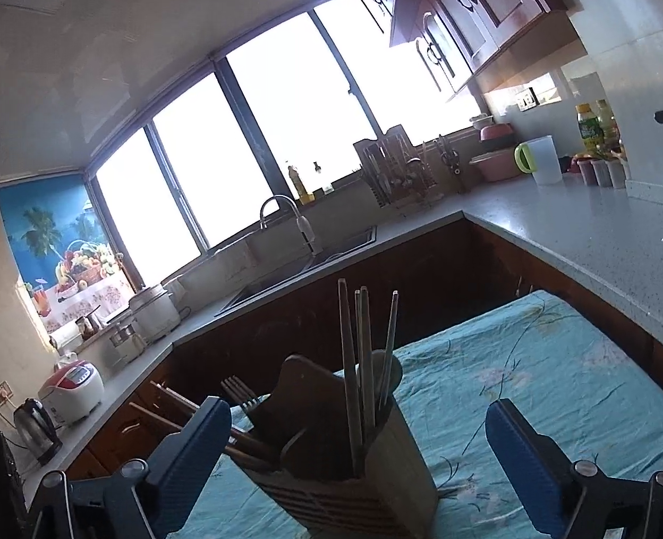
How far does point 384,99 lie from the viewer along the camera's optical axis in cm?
170.6

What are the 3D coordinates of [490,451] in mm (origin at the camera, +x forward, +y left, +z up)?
(264, -159, -180)

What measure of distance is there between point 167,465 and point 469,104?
6.646 feet

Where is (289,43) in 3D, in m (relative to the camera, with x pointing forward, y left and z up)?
(1.683, 0.288, 1.424)

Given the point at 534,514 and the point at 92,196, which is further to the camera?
the point at 92,196

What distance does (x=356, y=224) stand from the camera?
66.61 inches

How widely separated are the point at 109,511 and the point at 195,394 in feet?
5.294

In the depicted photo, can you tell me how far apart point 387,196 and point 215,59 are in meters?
1.482

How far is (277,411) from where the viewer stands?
0.280m

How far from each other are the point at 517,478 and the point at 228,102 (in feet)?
7.249

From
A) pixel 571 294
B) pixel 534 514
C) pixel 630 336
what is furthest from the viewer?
pixel 571 294

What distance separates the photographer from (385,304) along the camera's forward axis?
4.100 ft

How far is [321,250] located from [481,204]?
849mm

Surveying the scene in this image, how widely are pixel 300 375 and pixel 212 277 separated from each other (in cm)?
181.0

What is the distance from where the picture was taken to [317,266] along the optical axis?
1358mm

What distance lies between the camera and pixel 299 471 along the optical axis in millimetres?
214

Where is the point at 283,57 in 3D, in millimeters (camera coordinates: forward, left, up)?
(1717, 319, 1326)

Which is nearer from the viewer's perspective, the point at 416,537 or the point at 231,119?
the point at 416,537

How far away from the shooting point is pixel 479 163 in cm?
134.7

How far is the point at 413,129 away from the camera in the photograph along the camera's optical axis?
1.705m

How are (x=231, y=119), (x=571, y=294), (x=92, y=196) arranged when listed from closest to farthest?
(x=571, y=294), (x=231, y=119), (x=92, y=196)

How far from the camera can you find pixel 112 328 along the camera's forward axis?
1.637 meters

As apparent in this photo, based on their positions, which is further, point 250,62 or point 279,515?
point 250,62
